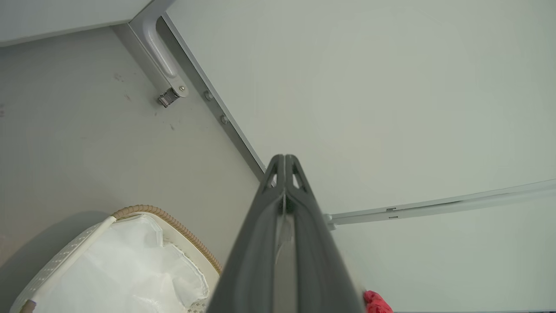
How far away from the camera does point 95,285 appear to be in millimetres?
321

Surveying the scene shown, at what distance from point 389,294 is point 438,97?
121.3 centimetres

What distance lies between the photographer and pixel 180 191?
0.57 meters

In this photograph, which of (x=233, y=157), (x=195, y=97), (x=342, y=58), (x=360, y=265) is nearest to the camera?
(x=342, y=58)

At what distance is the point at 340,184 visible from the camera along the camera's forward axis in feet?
2.65

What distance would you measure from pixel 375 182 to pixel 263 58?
1.880ft

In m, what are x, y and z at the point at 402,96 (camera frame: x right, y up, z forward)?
(0.339, 0.144, 0.570)

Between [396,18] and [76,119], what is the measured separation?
712mm

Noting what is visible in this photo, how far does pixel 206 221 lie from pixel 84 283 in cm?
32.2

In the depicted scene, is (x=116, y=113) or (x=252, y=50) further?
(x=252, y=50)

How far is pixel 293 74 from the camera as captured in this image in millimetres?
599

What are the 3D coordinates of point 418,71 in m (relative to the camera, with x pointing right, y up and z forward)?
(0.355, 0.196, 0.525)

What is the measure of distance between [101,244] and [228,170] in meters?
0.45

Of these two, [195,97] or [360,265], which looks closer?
[195,97]

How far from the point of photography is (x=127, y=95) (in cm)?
50.3

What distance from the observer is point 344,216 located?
91.1 cm

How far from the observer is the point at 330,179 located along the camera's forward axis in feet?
2.63

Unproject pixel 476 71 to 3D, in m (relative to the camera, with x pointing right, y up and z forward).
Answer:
(0.482, 0.190, 0.491)

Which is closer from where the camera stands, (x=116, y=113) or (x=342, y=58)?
(x=116, y=113)

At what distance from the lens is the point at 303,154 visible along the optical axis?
2.483ft

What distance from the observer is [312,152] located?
2.444ft

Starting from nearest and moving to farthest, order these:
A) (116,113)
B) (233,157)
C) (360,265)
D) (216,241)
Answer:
1. (116,113)
2. (216,241)
3. (233,157)
4. (360,265)

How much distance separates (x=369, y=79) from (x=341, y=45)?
118mm
